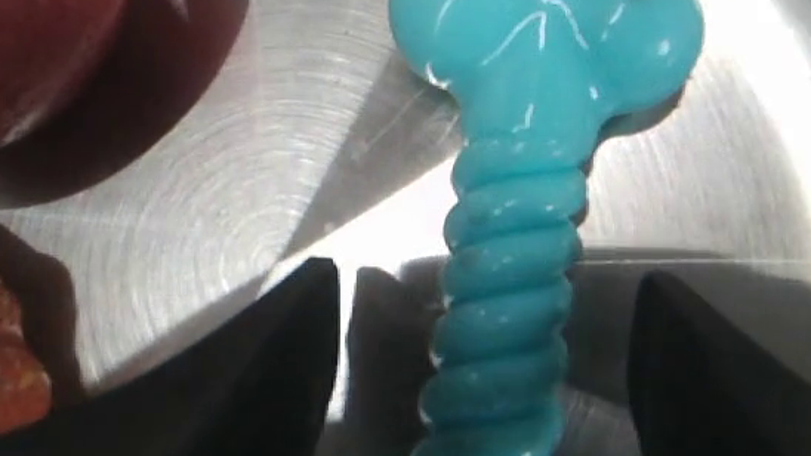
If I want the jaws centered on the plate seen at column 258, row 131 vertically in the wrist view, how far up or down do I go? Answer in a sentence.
You need 2.1 cm up.
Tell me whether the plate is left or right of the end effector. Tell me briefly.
Left, I think.
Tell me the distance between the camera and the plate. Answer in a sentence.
It's 15.2 cm away.
